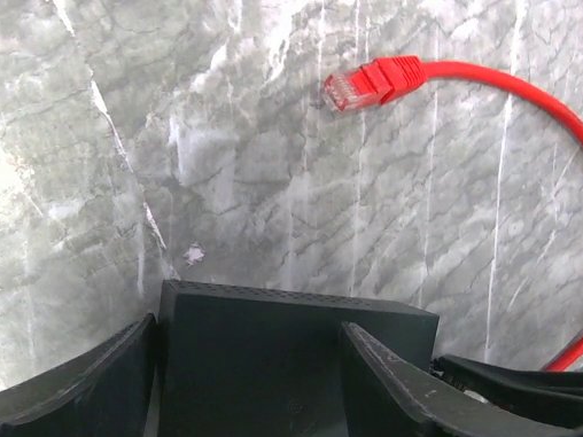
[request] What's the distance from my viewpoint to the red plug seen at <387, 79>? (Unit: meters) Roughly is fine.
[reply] 0.16 m
